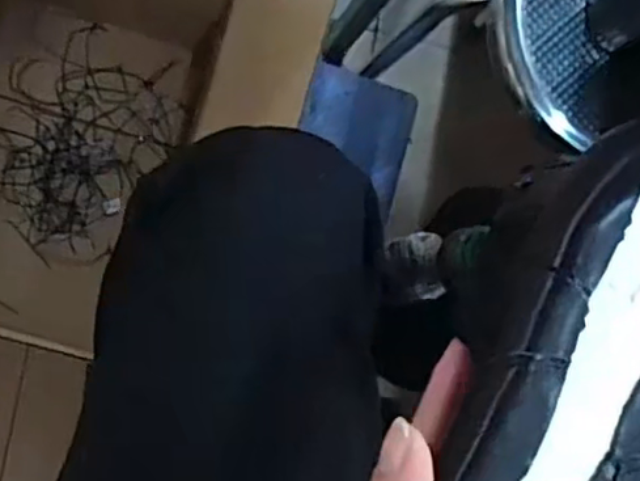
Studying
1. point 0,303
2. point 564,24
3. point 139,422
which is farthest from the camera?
point 0,303

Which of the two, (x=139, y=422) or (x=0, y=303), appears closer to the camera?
(x=139, y=422)

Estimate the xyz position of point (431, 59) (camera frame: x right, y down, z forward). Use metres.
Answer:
(0.160, -0.268, 1.238)

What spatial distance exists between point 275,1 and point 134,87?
31.0 cm

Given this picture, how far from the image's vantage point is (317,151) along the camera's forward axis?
427 mm

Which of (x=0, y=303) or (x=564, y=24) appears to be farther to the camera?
(x=0, y=303)

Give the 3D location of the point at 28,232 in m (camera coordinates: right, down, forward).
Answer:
(-0.396, -0.010, 1.034)

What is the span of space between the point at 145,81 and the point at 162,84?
0.024 meters

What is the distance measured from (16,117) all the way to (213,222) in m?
0.728

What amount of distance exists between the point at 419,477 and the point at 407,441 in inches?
0.44

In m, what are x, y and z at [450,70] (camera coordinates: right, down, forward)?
(0.192, -0.256, 1.258)

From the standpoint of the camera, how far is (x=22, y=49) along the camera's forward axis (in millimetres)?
1052

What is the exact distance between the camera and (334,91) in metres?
0.917

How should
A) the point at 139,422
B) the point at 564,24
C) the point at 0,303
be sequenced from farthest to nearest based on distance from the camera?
the point at 0,303, the point at 564,24, the point at 139,422

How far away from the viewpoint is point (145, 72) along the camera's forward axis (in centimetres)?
108.9

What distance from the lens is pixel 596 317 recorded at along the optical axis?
26.2cm

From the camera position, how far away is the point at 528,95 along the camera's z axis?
726 mm

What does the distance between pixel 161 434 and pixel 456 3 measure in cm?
56.6

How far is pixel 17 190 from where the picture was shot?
1.028 meters

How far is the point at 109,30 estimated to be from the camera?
1.082 meters

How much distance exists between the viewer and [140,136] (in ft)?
3.562

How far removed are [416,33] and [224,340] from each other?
52.3 cm
